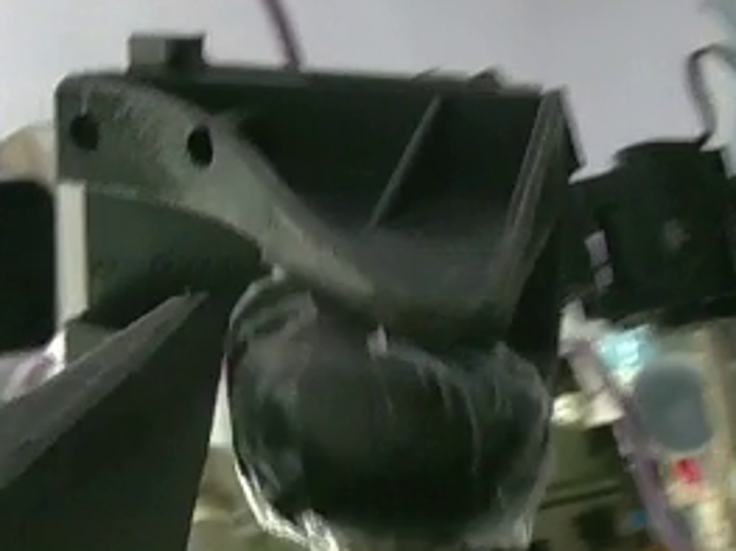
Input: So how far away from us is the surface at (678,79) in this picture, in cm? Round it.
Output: About 81 centimeters.
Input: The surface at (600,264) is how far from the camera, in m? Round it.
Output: 0.49 meters, roughly.
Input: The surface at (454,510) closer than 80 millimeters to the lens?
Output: no
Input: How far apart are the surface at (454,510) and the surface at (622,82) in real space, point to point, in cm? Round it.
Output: Straight line: 72 centimeters.
